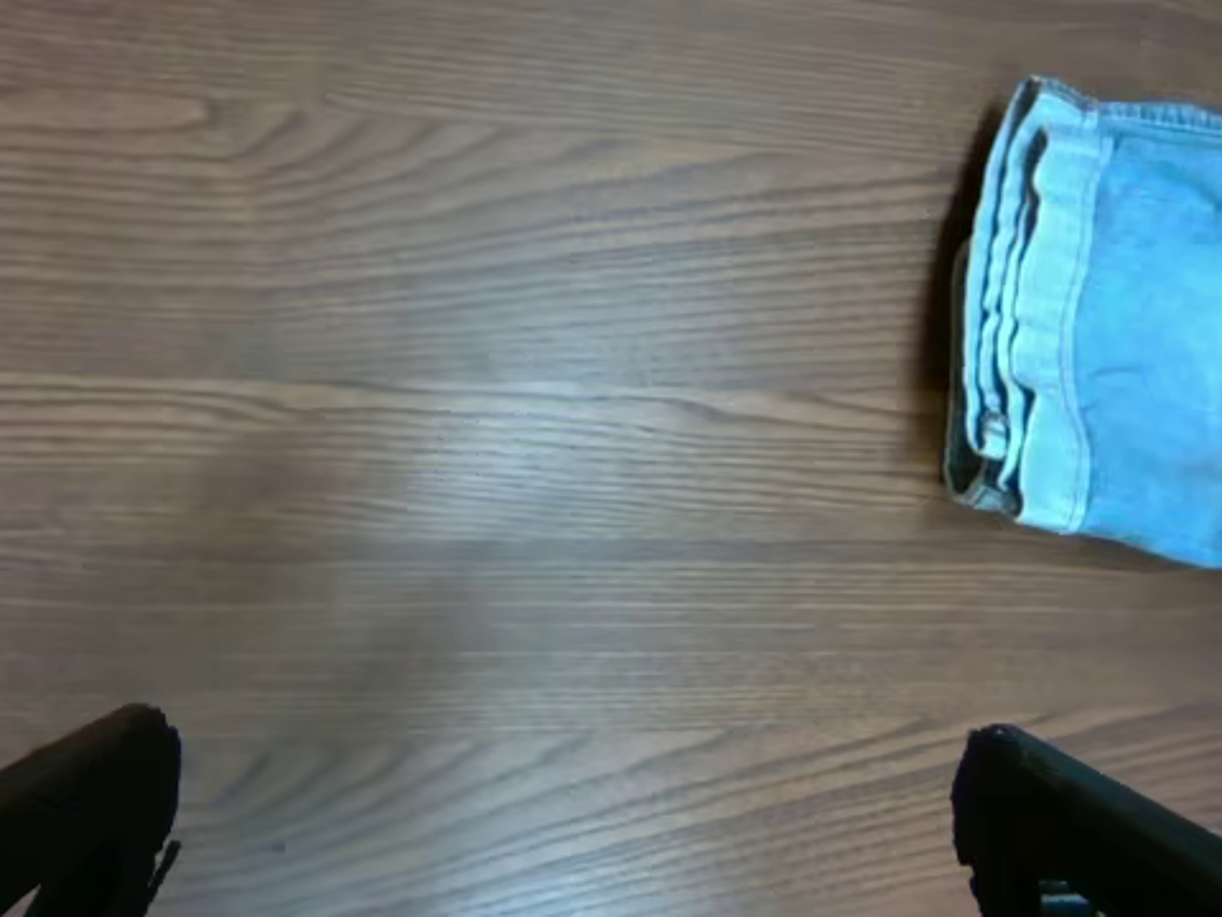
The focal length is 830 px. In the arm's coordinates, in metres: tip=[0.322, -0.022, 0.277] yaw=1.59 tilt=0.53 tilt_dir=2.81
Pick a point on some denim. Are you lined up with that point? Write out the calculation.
Denim: at (1167, 416)
Spot straight below the gripper: (446, 557)
Offset right in the picture ~ 0.351 m
Offset up in the picture ~ 0.072 m
Picture right, in the arm's axes = (cos(yaw), sin(yaw)) = (cos(1.59), sin(1.59)) = (-0.019, 1.000)
Picture up, in the arm's axes = (-sin(yaw), cos(yaw)) = (-1.000, -0.019)
Move = offset right * picture right + offset up * picture up = 0.351 * (-0.019, 1.000) + 0.072 * (-1.000, -0.019) = (-0.079, 0.350) m
Goal = tip + move = (0.322, -0.022) + (-0.079, 0.350) = (0.243, 0.328) m
Distance to move = sqrt((-0.079)**2 + 0.350**2) = 0.359 m
Lined up (within 0.02 m)? 0.359 >= 0.02, so no
